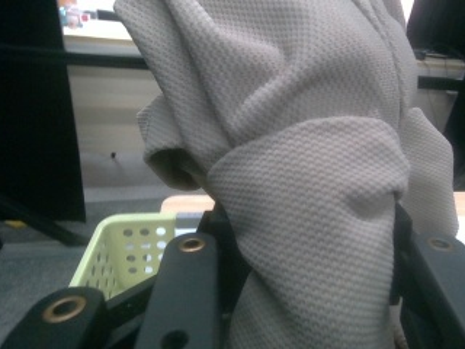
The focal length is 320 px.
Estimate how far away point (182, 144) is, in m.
0.083
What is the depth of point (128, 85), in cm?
129.2
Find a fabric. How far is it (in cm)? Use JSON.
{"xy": [308, 181], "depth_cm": 6.7}
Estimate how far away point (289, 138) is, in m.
0.070
